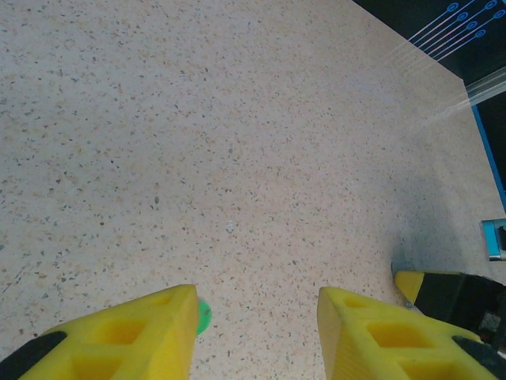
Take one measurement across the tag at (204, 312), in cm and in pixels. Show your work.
Real span ≈ 2.0 cm
Edges: (203, 331), (206, 302)
Apparent span = √((206 − 203)² + (331 − 302)²) = 29 px
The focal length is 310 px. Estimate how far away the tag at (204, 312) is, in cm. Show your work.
Distance = focal length × real span ÷ apparent span = 310 × 2.0 ÷ 29 = 21.4 cm
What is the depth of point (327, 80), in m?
0.41
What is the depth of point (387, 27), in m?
0.57
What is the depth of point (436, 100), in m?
0.60
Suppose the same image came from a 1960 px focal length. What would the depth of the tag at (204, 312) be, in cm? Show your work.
Distance = focal length × real span ÷ apparent span = 1960 × 2.0 ÷ 29 = 135.2 cm
